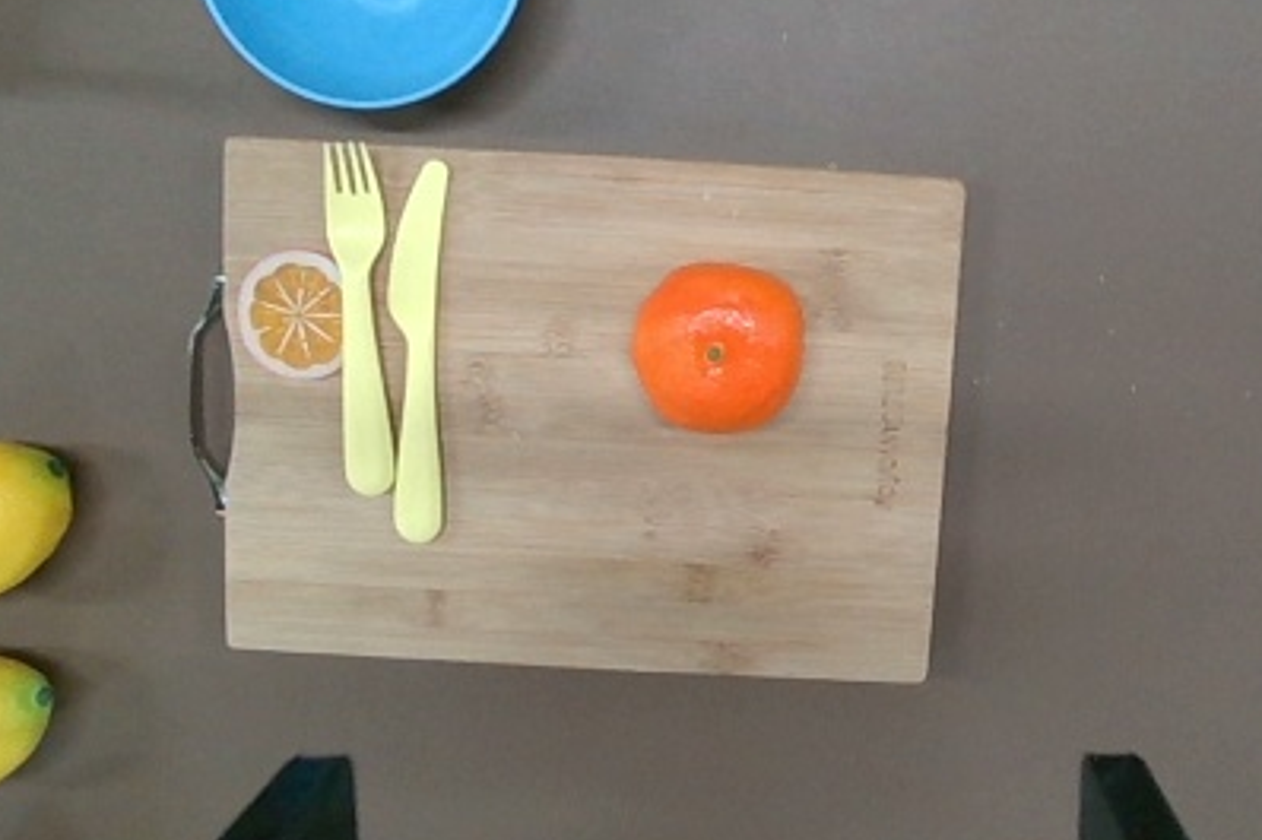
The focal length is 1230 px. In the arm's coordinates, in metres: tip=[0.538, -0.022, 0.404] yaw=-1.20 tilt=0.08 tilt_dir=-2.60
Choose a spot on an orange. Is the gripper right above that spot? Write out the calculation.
Orange: pixel (721, 321)
Where the gripper would land: (763, 328)
Offset right in the picture ≈ -0.018 m
Offset up in the picture ≈ 0.004 m
Picture right, in the arm's axes = (cos(yaw), sin(yaw)) = (cos(-1.20), sin(-1.20)) = (0.362, -0.932)
Picture up, in the arm's axes = (-sin(yaw), cos(yaw)) = (0.932, 0.362)
Move = offset right × picture right + offset up × picture up = -0.018 × (0.362, -0.932) + 0.004 × (0.932, 0.362) = (-0.003, 0.018) m
New position = tip + move = (0.538, -0.022) + (-0.003, 0.018) = (0.535, -0.004) m
Length of the move = √((-0.003)² + 0.018²) = 0.018 m
Lined up (within 0.02 m)? 0.018 < 0.02, so yes
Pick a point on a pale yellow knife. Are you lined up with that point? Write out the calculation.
Pale yellow knife: pixel (420, 239)
Where the gripper would land: (763, 328)
Offset right in the picture ≈ -0.152 m
Offset up in the picture ≈ 0.036 m
Picture right, in the arm's axes = (cos(yaw), sin(yaw)) = (cos(-1.20), sin(-1.20)) = (0.362, -0.932)
Picture up, in the arm's axes = (-sin(yaw), cos(yaw)) = (0.932, 0.362)
Move = offset right × picture right + offset up × picture up = -0.152 × (0.362, -0.932) + 0.036 × (0.932, 0.362) = (-0.021, 0.155) m
New position = tip + move = (0.538, -0.022) + (-0.021, 0.155) = (0.517, 0.133) m
Length of the move = √((-0.021)² + 0.155²) = 0.156 m
Lined up (within 0.02 m)? 0.156 ≥ 0.02, so no
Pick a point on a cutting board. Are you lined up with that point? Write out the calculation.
Cutting board: pixel (616, 540)
Where the gripper would land: (763, 328)
Offset right in the picture ≈ -0.071 m
Offset up in the picture ≈ -0.106 m
Picture right, in the arm's axes = (cos(yaw), sin(yaw)) = (cos(-1.20), sin(-1.20)) = (0.362, -0.932)
Picture up, in the arm's axes = (-sin(yaw), cos(yaw)) = (0.932, 0.362)
Move = offset right × picture right + offset up × picture up = -0.071 × (0.362, -0.932) + (-0.106) × (0.932, 0.362) = (-0.124, 0.028) m
New position = tip + move = (0.538, -0.022) + (-0.124, 0.028) = (0.414, 0.006) m
Length of the move = √((-0.124)² + 0.028²) = 0.127 m
Lined up (within 0.02 m)? 0.127 ≥ 0.02, so no
